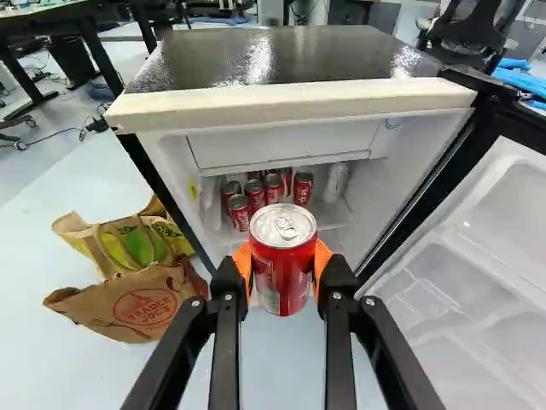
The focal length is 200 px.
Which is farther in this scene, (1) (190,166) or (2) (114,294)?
(2) (114,294)

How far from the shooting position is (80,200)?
46.43 inches

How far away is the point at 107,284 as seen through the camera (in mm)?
575

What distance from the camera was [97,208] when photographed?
1.14 meters

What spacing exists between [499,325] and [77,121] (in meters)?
2.78

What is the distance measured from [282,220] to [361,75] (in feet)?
0.79

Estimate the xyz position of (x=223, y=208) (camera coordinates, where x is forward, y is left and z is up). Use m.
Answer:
(0.549, 0.156, 0.014)

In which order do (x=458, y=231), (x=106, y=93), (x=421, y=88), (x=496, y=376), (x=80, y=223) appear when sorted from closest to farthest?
1. (x=421, y=88)
2. (x=458, y=231)
3. (x=496, y=376)
4. (x=80, y=223)
5. (x=106, y=93)

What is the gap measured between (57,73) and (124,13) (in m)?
2.15

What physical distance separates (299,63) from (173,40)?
25.6 cm

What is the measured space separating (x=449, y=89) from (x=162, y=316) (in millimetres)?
919

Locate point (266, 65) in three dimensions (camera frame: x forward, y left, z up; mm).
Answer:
(287, 21, 211)

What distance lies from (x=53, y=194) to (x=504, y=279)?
1.96 metres

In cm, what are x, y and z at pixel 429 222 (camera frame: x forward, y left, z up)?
(34.3, -25.2, -1.4)

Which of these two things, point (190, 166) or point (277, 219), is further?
point (190, 166)

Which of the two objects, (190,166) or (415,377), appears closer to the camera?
(415,377)

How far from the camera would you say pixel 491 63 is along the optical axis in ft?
4.41

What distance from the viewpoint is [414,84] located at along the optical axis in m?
0.25

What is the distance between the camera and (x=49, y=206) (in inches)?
45.27

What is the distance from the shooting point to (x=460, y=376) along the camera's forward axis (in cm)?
42.1

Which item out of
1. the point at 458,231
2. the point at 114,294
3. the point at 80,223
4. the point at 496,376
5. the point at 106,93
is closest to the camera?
the point at 458,231

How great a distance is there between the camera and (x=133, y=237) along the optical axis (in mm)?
808

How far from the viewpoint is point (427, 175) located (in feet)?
1.14
